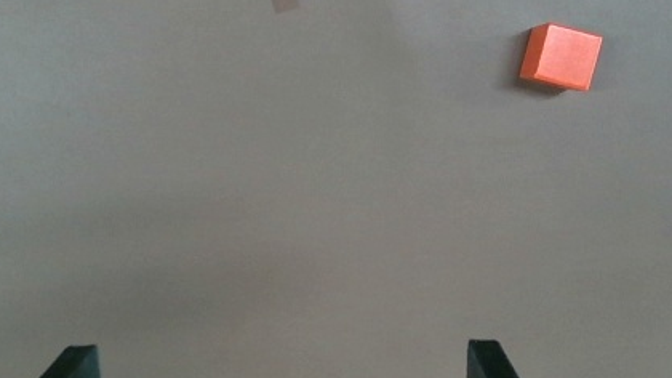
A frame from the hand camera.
by how far is the orange cube at column 562, row 55 above or below the gripper axis in the wrist cam image
Measure in m. Return JSON. Positive means up. -> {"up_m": 0.085}
how far ahead along the gripper direction is the orange cube at column 562, row 55
Measure in m. Return JSON. -> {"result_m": 0.386}
Where is the orange cube at column 562, row 55 left-right relative to the gripper fingers, and how far (m)? Return JSON. Count right as positive. -> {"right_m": 0.216}
